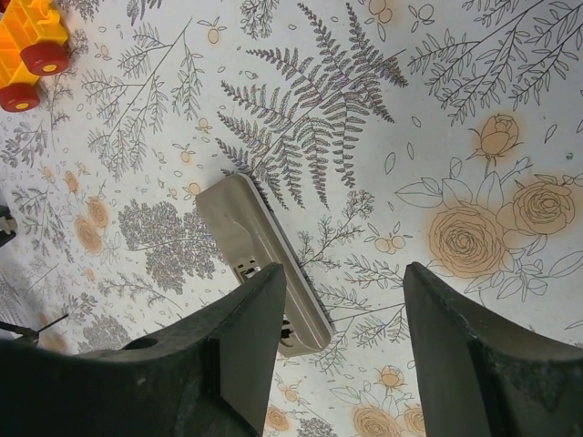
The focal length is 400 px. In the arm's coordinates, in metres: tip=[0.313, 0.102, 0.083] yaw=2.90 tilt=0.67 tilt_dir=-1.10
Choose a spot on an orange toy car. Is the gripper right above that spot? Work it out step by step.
Orange toy car: at (19, 49)
Spot straight below the gripper: (413, 207)
Offset right in the image ≈ -0.295 m
Offset up in the image ≈ 0.087 m
Image right, in the arm's axes = (cos(yaw), sin(yaw)) = (cos(2.90), sin(2.90)) = (-0.971, 0.239)
Image up, in the arm's axes = (-sin(yaw), cos(yaw)) = (-0.239, -0.971)
Move = offset right × image right + offset up × image up = -0.295 × (-0.971, 0.239) + 0.087 × (-0.239, -0.971) = (0.266, -0.155) m
New position = tip + move = (0.313, 0.102) + (0.266, -0.155) = (0.579, -0.053) m
Distance to move = √(0.266² + (-0.155)²) = 0.308 m
Lined up (within 0.02 m)? 0.308 ≥ 0.02, so no
